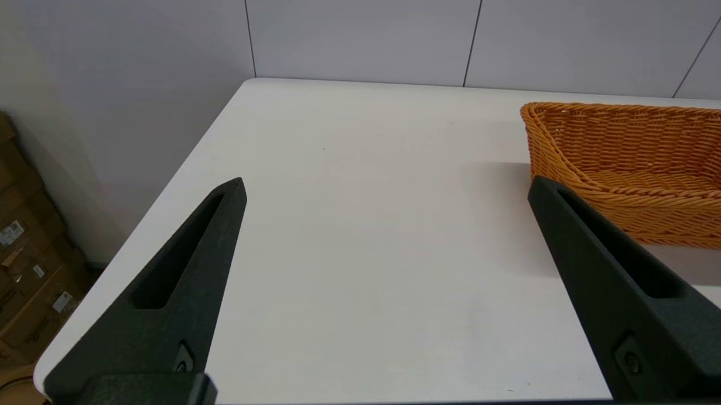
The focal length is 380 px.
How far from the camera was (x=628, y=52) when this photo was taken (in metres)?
0.680

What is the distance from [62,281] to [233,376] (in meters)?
0.806

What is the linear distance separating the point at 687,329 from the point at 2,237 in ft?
3.255

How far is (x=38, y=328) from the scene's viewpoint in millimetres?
762

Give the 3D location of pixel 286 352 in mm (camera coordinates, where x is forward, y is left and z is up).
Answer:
(300, 59, -120)

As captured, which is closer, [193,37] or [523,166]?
[523,166]

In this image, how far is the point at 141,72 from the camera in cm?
67.9

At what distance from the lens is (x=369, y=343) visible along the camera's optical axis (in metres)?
0.309

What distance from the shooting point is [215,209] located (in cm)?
10.2

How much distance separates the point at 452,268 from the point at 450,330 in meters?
0.071

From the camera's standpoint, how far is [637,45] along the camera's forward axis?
672mm

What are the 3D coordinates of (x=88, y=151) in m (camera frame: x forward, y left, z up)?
(0.782, 0.562, 0.106)

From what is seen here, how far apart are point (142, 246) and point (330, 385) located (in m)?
0.235

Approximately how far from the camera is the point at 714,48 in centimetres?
67.6

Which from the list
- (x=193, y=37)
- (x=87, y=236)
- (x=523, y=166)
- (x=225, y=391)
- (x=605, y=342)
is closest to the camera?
(x=605, y=342)

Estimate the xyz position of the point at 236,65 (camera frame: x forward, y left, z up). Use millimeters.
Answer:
(681, 222, 246)

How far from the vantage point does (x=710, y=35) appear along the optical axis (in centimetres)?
66.2

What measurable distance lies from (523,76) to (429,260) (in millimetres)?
506

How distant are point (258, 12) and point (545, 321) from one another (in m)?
0.620

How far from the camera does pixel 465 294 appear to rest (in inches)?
13.89

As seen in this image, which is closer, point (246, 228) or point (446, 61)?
point (246, 228)

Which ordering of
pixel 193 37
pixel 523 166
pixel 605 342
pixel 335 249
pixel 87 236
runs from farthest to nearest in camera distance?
pixel 87 236 > pixel 193 37 > pixel 523 166 > pixel 335 249 > pixel 605 342

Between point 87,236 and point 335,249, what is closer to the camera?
point 335,249
